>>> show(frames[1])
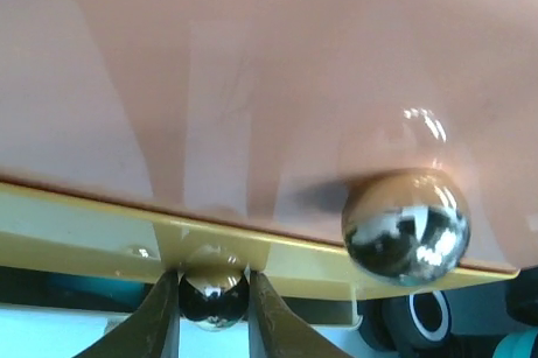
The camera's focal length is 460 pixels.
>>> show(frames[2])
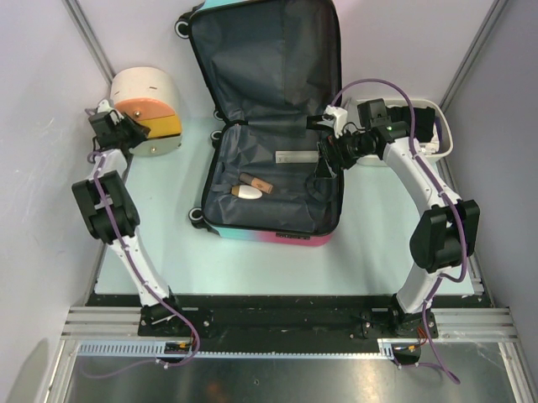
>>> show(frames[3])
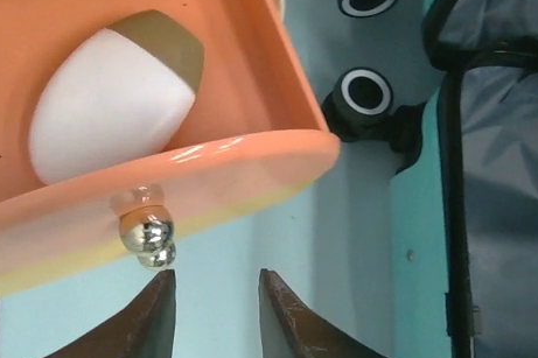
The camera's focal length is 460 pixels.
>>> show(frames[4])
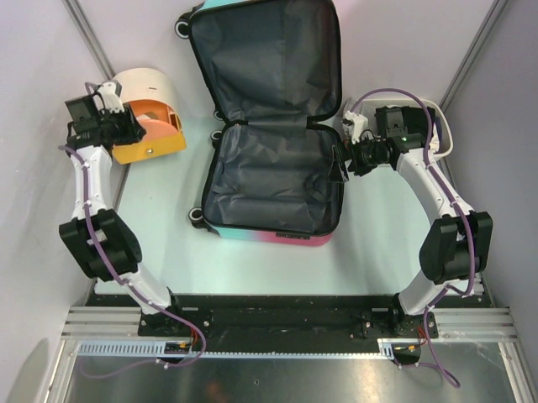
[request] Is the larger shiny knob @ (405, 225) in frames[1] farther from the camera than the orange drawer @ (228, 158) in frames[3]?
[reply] Nope
